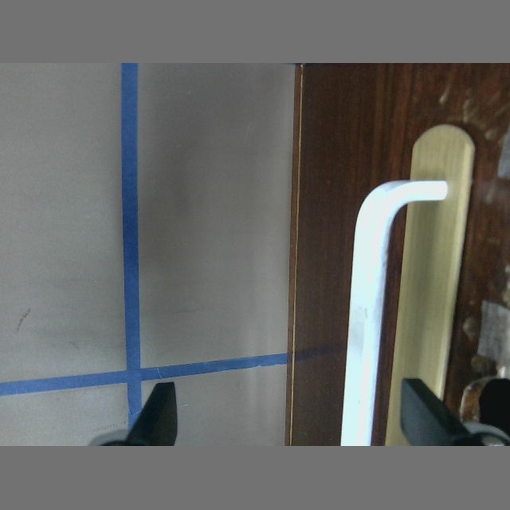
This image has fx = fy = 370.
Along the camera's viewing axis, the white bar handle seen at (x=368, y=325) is 14.6 centimeters out.
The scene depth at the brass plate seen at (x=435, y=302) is 15.0 centimeters.
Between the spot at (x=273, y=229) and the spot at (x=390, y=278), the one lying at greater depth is the spot at (x=273, y=229).
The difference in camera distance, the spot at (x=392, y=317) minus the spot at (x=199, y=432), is -13.7 centimeters.
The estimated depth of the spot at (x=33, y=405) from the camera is 26.5 centimeters.
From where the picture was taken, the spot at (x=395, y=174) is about 17.5 centimeters away.
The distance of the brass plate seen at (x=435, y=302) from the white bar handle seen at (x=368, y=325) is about 3.0 centimeters.
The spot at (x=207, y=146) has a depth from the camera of 26.6 centimeters.
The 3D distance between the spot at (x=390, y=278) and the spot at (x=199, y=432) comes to 22.5 centimeters.
